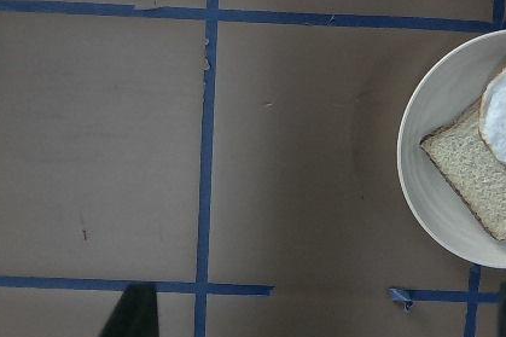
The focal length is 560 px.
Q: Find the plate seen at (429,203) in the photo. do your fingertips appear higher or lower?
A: In the photo, the fingertips appear lower than the plate seen at (429,203).
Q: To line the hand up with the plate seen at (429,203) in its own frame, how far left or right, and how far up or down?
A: It's 11.4 centimetres right and 6.6 centimetres down in the gripper's frame.
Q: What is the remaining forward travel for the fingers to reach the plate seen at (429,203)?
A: 30.7 centimetres in the pointing direction.
